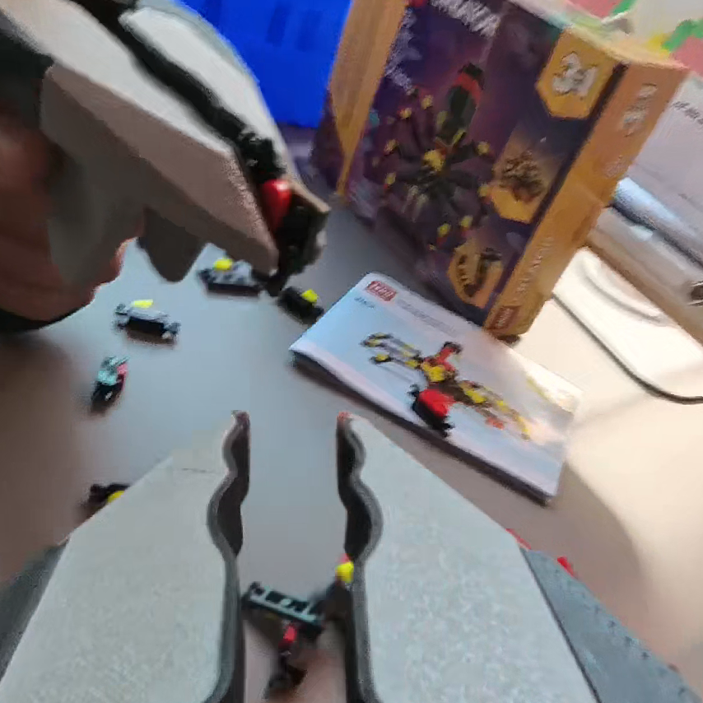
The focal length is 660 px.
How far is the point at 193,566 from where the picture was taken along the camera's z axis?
0.086m

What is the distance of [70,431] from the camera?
0.750 feet

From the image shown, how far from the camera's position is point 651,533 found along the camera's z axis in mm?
298

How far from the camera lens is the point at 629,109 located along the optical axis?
32.9 centimetres

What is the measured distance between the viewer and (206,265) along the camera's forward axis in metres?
0.354

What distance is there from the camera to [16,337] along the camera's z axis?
0.259m

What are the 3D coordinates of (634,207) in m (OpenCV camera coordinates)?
(0.145, -0.068, 0.383)

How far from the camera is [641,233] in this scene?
36.3 cm

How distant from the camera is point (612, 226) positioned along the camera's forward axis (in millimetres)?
373

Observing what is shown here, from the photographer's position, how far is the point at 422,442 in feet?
0.966

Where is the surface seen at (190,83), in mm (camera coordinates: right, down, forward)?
(-43, -67, 188)

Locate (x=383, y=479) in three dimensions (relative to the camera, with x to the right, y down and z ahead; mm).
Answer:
(5, 22, 109)
